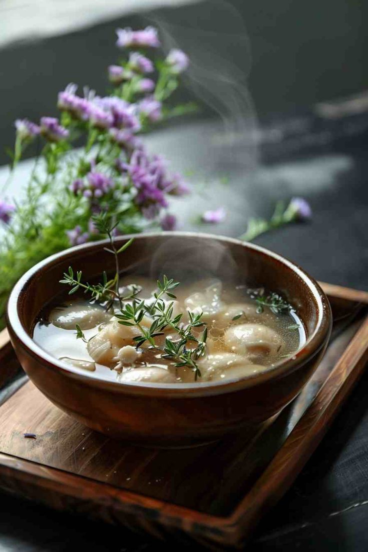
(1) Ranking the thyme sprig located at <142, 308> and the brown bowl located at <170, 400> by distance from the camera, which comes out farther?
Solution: thyme sprig
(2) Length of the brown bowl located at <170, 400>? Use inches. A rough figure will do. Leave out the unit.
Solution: 6
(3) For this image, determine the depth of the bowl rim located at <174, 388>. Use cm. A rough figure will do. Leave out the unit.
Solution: 49
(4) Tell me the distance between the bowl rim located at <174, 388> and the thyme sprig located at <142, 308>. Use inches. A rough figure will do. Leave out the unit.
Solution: 3
